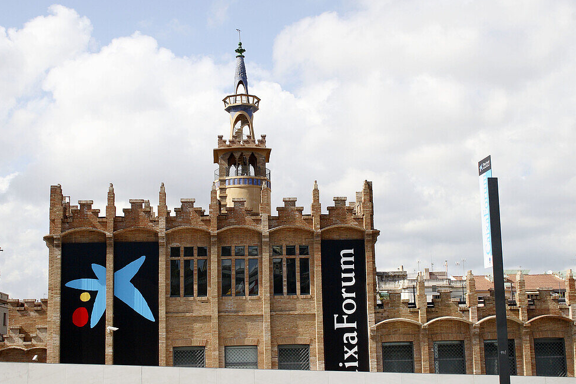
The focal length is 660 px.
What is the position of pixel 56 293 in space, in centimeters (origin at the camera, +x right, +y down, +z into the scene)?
(-1147, 504, 3270)

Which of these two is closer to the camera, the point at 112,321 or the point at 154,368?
the point at 154,368

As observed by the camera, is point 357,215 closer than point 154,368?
No

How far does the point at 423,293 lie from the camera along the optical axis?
34075 mm

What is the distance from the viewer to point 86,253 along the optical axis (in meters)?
33.3

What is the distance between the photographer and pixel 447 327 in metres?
34.1

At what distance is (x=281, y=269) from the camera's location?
33905 mm

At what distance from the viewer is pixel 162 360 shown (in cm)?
3250

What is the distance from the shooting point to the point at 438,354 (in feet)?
112

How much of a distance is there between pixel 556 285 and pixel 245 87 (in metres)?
41.2

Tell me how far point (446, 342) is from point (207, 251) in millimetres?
13121

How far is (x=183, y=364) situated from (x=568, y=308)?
798 inches

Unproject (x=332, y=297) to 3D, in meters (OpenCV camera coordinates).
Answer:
(2.25, 5.35, 33.60)

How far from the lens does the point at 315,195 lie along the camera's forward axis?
112 feet

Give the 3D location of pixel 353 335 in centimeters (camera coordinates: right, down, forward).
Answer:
(329, 719, 3333)

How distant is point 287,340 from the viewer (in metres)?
33.2

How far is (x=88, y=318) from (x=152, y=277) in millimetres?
3727

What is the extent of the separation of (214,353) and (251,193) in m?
14.5

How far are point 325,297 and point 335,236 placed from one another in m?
3.14

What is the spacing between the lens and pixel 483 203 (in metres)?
18.5
